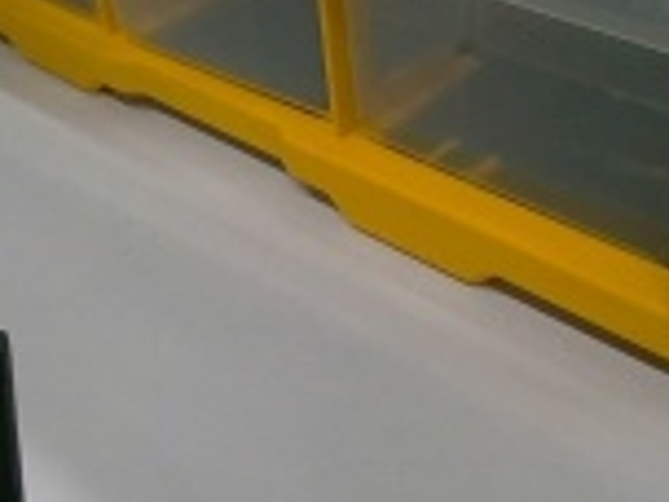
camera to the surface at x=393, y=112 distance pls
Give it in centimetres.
28.7 cm

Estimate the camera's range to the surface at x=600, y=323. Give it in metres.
0.251 m

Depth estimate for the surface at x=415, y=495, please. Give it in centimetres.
22.8 cm

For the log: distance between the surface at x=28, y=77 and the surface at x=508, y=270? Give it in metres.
0.237 m

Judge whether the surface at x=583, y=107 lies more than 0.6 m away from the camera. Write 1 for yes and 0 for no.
0

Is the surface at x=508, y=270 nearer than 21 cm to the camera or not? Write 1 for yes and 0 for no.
0

